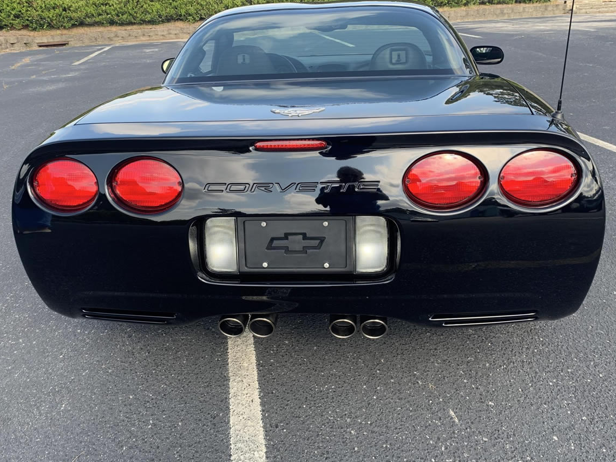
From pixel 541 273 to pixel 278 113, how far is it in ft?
3.42

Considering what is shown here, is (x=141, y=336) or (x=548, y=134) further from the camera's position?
(x=141, y=336)

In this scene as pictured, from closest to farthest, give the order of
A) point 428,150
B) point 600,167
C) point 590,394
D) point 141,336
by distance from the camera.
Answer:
point 428,150, point 590,394, point 141,336, point 600,167

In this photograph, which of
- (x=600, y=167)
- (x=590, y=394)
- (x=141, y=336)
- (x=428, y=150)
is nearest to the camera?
(x=428, y=150)

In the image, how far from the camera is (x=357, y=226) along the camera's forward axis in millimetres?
1859

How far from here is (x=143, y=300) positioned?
80.2 inches

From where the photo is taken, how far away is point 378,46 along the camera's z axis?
297cm

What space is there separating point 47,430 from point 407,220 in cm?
145

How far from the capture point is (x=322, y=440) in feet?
6.37

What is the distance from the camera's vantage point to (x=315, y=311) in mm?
2019

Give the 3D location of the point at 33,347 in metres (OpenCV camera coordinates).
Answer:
(-1.21, 0.52, 2.55)

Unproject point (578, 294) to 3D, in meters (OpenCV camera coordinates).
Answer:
(0.94, 0.22, 2.02)

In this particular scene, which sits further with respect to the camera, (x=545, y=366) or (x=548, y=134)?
(x=545, y=366)

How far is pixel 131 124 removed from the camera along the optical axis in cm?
202

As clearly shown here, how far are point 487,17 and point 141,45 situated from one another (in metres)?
15.4

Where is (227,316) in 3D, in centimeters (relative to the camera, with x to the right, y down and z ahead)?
(-29, 31, 208)

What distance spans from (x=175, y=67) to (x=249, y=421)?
1.87 metres

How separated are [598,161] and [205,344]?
401 centimetres

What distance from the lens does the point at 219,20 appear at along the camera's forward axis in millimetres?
3279

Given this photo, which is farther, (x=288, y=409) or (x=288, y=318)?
(x=288, y=318)

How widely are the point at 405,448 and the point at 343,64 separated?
6.08 ft

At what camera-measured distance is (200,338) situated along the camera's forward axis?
8.46ft

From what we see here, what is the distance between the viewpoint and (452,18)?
2595 cm
